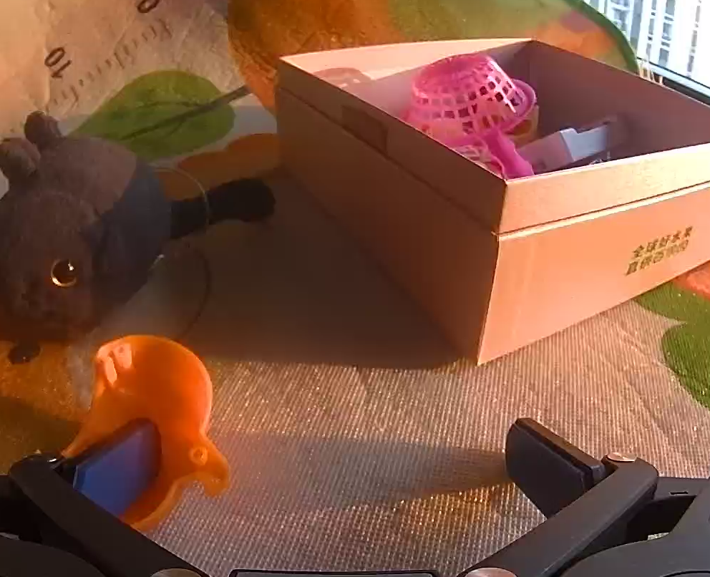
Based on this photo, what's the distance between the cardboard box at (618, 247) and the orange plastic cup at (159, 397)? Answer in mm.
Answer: 159
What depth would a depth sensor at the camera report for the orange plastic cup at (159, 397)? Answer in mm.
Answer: 131
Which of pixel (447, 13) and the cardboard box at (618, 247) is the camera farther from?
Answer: pixel (447, 13)
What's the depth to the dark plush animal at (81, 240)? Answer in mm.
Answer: 161
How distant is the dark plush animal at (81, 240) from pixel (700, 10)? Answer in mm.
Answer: 2606
